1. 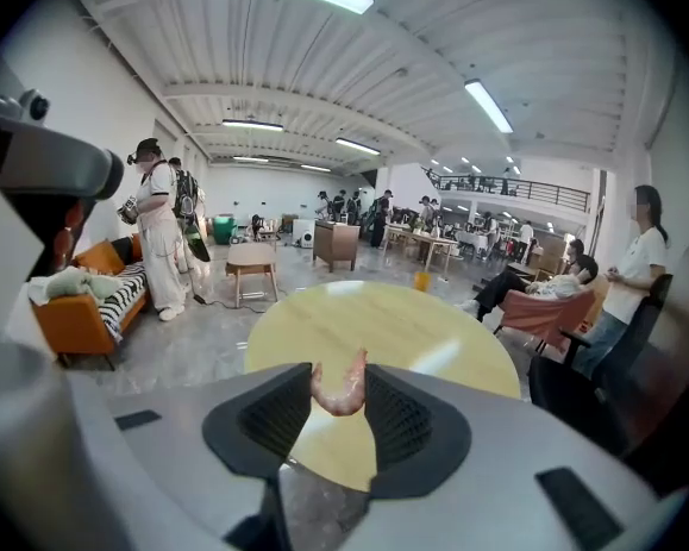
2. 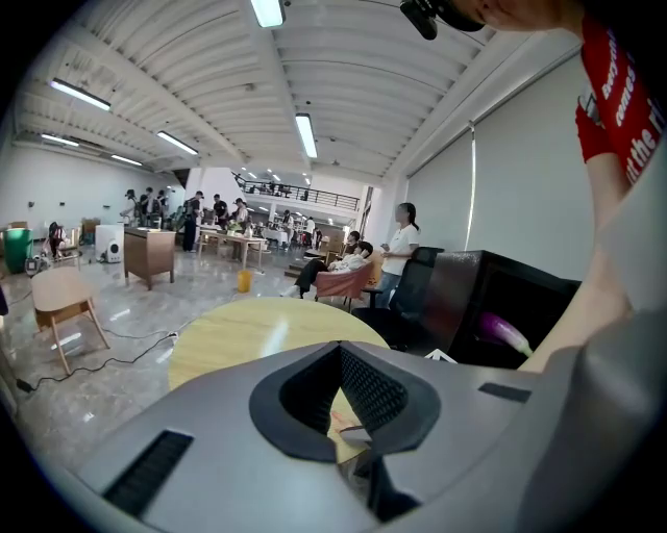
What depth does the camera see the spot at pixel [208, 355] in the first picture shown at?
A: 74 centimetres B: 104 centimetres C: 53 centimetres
B: 104 centimetres
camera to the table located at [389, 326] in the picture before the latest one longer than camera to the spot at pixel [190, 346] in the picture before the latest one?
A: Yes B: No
B: No
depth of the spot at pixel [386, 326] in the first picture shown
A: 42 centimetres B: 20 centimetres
A: 42 centimetres
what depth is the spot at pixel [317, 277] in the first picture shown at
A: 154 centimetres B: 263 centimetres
B: 263 centimetres
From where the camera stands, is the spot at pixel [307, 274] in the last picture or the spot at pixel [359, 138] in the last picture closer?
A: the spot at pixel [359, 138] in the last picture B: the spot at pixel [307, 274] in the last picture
B: the spot at pixel [307, 274] in the last picture
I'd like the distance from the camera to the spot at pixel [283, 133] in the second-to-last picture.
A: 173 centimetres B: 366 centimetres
B: 366 centimetres
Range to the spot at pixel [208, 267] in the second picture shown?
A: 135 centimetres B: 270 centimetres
B: 270 centimetres
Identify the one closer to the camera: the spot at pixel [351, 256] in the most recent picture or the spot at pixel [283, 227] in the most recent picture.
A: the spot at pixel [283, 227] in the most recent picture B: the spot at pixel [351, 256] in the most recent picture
B: the spot at pixel [351, 256] in the most recent picture
